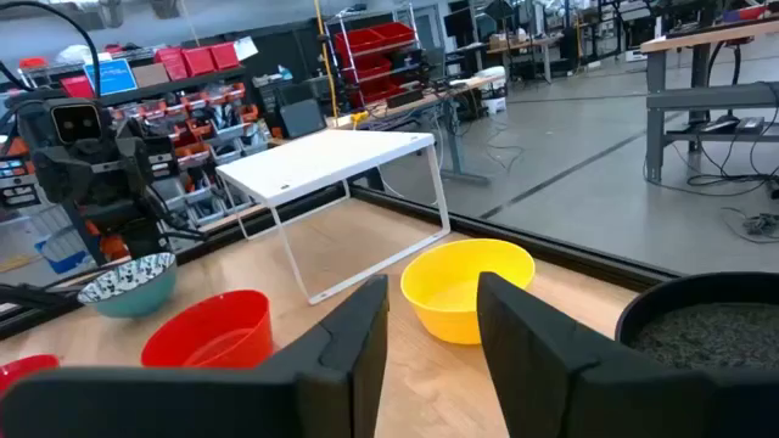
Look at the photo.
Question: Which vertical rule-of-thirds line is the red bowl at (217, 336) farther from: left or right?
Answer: right

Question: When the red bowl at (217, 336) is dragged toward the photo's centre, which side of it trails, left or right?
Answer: left

